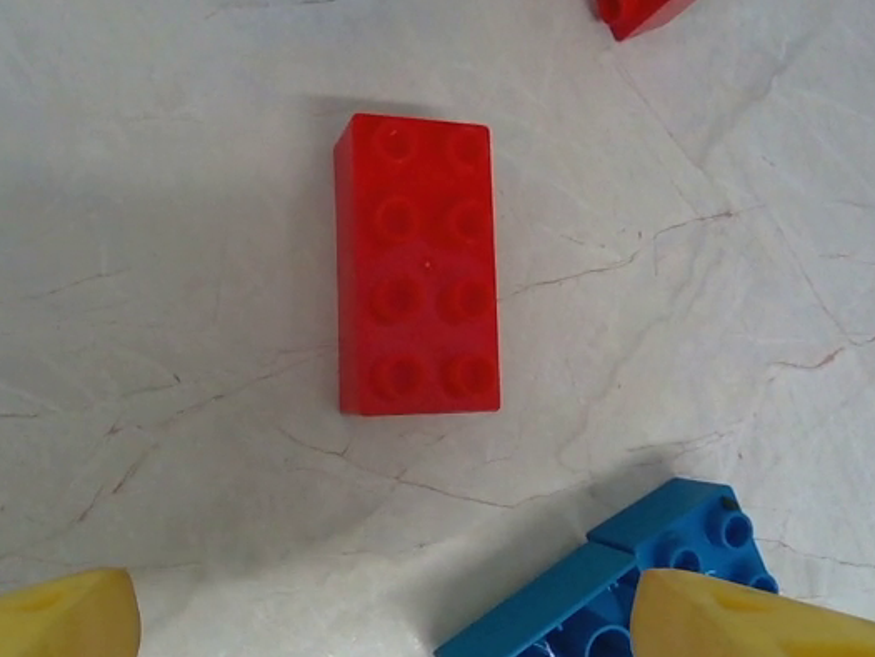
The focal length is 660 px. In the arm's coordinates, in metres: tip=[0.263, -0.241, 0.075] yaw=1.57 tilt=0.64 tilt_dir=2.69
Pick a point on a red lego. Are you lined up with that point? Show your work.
Red lego: pixel (414, 180)
Where the gripper would land, going straight down: (304, 544)
Offset right in the image ≈ 0.018 m
Offset up in the image ≈ 0.078 m
Image right, in the arm's axes = (cos(yaw), sin(yaw)) = (cos(1.57), sin(1.57)) = (0.001, 1.000)
Image up, in the arm's axes = (-sin(yaw), cos(yaw)) = (-1.000, 0.001)
Move = offset right × image right + offset up × image up = 0.018 × (0.001, 1.000) + 0.078 × (-1.000, 0.001) = (-0.078, 0.018) m
New position = tip + move = (0.263, -0.241) + (-0.078, 0.018) = (0.185, -0.223) m
Distance to move = √((-0.078)² + 0.018²) = 0.080 m
Lined up (within 0.02 m)? 0.080 ≥ 0.02, so no
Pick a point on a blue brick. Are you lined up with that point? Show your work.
Blue brick: pixel (692, 524)
Where the gripper would land, going straight down: (304, 544)
Offset right in the image ≈ 0.088 m
Offset up in the image ≈ 0.003 m
Image right, in the arm's axes = (cos(yaw), sin(yaw)) = (cos(1.57), sin(1.57)) = (0.001, 1.000)
Image up, in the arm's axes = (-sin(yaw), cos(yaw)) = (-1.000, 0.001)
Move = offset right × image right + offset up × image up = 0.088 × (0.001, 1.000) + 0.003 × (-1.000, 0.001) = (-0.003, 0.088) m
New position = tip + move = (0.263, -0.241) + (-0.003, 0.088) = (0.260, -0.153) m
Distance to move = √((-0.003)² + 0.088²) = 0.088 m
Lined up (within 0.02 m)? 0.088 ≥ 0.02, so no
